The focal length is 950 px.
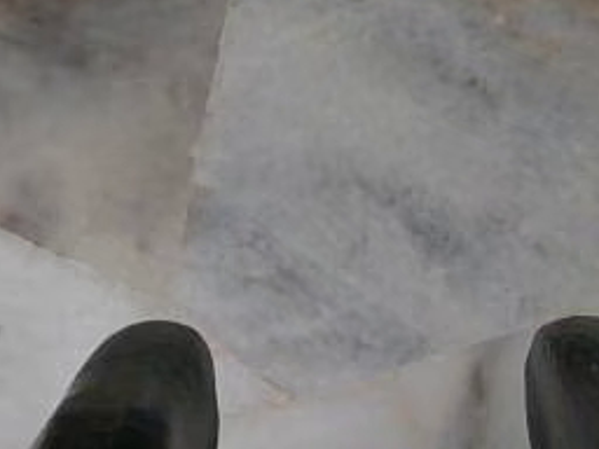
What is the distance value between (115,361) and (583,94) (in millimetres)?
681

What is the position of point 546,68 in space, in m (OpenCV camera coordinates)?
(0.183, -0.114, 0.723)

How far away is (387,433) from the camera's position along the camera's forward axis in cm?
66.9

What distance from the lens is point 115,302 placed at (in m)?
0.706

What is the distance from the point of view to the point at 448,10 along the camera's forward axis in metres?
0.739

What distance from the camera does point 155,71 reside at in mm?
745

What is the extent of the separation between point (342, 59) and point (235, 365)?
0.811 feet

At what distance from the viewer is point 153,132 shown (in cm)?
73.4

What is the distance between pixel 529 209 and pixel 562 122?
0.070 metres

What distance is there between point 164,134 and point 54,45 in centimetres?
11.9

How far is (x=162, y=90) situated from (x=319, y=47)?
125 millimetres

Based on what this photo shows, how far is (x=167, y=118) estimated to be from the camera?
0.735 metres

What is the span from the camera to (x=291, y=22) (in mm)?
745

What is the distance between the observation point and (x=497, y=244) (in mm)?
694

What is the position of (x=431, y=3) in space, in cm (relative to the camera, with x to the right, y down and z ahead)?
(10.0, -16.7, 74.1)

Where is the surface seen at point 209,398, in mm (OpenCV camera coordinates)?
(-8, 16, 87)

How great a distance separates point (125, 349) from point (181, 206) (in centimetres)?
63.6

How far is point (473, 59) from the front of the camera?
72.8 centimetres
